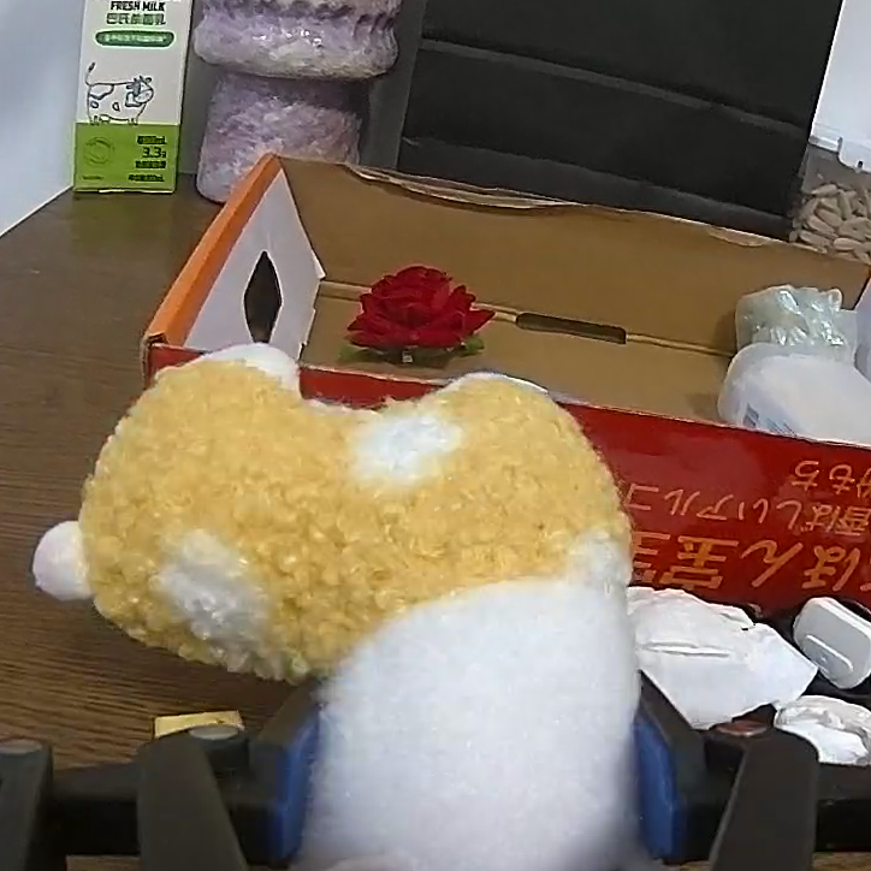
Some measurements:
Which wording, farther from or closer to, turns 'the plush toy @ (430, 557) is ___ the lens than the red rose @ (416, 307)' into a correct statement?
=> Closer to
Cropping in from just one edge, from which edge, top or bottom, would the red rose @ (416, 307) survive longer than the plush toy?
=> Bottom
Which thirds line would the cardboard box @ (610, 307) have to cross the centre of the frame to reach: right or left?
=> Left
Cropping slivers off the image's upper edge, which object is lost sooner, the plush toy or the red rose @ (416, 307)?
=> The red rose
When rendering a z-buffer whose values increase with distance from the camera, which has the smaller value, the plush toy or the red rose @ (416, 307)?
=> The plush toy
